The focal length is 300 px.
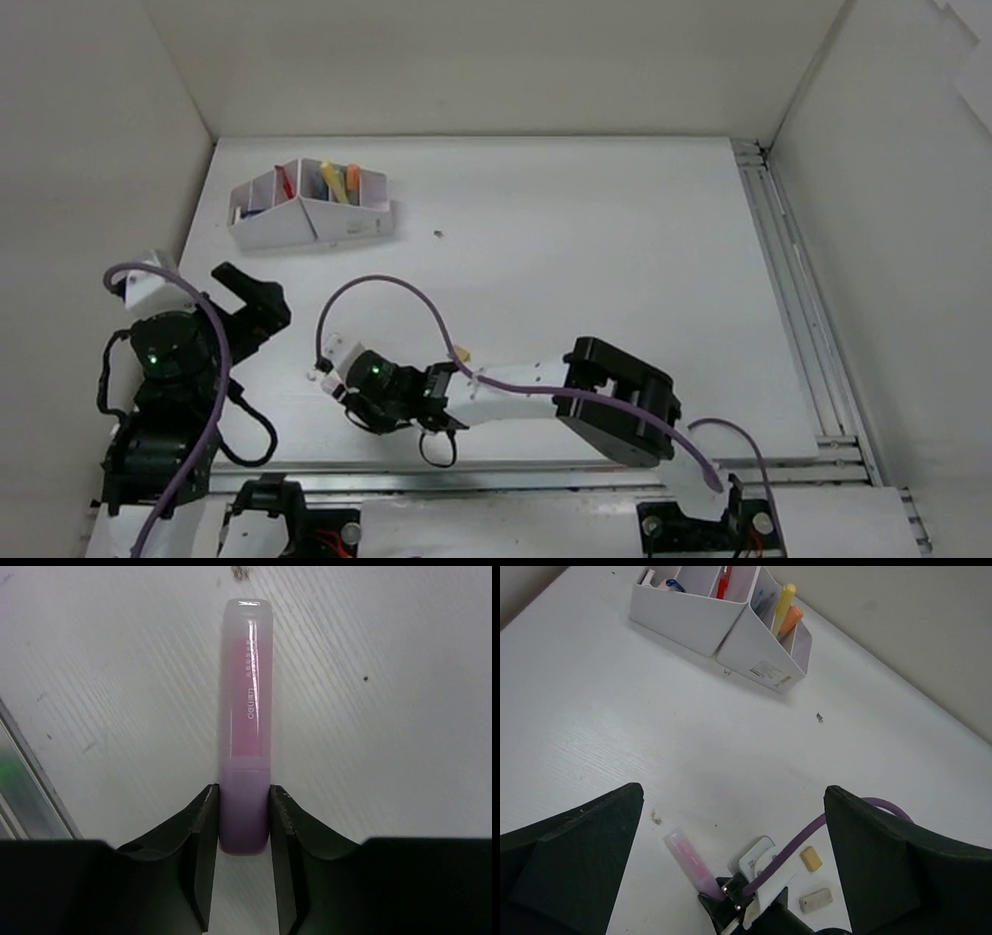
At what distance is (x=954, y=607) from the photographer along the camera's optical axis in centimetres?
57.5

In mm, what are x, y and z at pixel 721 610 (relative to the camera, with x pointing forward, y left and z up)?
(409, 29, 197)

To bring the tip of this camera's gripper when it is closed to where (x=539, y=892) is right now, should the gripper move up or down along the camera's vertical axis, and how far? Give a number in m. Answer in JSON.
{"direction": "down", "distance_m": 0.018}

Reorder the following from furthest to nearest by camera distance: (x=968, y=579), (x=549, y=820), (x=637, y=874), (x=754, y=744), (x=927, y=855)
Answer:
(x=968, y=579) → (x=754, y=744) → (x=637, y=874) → (x=549, y=820) → (x=927, y=855)

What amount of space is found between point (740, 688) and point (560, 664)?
26.8cm

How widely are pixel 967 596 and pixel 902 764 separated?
0.334 m

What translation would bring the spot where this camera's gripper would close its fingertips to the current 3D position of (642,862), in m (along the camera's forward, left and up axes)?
(0.220, 0.119, -0.116)

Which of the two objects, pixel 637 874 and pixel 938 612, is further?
pixel 938 612

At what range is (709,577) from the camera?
441 mm

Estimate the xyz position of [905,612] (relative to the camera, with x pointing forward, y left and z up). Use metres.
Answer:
(0.613, -0.337, 0.293)

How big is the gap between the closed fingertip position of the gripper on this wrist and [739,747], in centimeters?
33.1

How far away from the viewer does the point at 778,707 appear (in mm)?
539

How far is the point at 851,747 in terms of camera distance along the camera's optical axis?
588 millimetres

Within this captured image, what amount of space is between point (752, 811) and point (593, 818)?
0.365 m

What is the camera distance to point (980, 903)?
5.5 centimetres

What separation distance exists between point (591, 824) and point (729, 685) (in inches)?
16.99

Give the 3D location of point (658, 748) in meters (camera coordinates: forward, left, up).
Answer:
(0.422, 0.118, 0.009)

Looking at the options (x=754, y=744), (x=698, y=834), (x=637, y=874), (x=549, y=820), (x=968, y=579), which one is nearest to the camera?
(x=549, y=820)

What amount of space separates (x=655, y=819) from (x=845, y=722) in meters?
0.412

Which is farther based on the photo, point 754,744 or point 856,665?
point 856,665

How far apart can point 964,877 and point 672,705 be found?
43.3 cm

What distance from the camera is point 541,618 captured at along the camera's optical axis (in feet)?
1.328

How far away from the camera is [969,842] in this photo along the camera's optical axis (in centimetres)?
66.0

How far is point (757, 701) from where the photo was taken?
522 millimetres

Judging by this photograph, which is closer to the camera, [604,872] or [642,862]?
[604,872]

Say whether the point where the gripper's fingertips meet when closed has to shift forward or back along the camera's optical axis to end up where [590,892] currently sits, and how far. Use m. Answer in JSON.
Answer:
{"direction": "back", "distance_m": 0.049}

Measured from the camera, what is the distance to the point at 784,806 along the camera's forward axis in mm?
482
